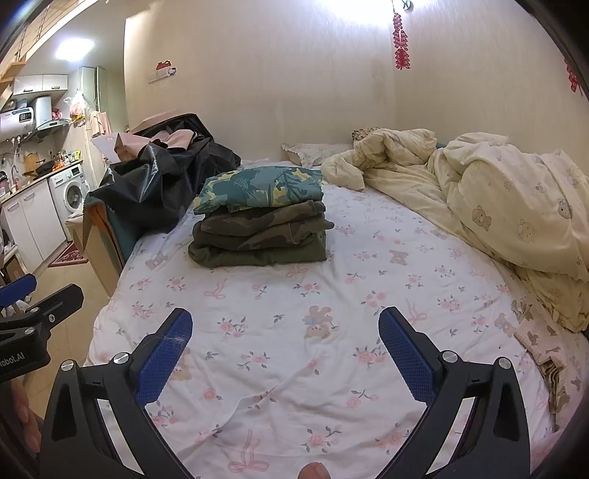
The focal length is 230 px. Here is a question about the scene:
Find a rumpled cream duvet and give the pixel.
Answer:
(497, 199)

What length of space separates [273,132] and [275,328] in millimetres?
1484

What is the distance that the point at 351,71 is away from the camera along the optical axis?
1.292 metres

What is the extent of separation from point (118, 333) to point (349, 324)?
42.9 cm

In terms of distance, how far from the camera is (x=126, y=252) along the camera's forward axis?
50.9 cm

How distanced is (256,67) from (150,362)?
68.76 inches

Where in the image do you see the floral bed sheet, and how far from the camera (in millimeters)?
[294, 294], 423 millimeters

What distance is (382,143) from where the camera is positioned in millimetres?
884

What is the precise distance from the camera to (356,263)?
0.497 m

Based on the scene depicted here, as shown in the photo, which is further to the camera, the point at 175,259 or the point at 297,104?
the point at 297,104

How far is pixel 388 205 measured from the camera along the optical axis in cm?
79.7

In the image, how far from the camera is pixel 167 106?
4.086ft

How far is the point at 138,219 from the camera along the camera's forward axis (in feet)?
1.677

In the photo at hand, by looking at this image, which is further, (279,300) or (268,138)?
(268,138)

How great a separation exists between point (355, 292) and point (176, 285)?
0.378 metres

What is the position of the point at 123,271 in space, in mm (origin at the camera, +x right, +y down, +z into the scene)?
(-428, 68, 484)

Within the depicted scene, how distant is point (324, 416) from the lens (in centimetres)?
22.4

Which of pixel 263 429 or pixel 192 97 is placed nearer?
pixel 263 429

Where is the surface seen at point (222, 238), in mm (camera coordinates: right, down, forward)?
(-145, -15, 501)
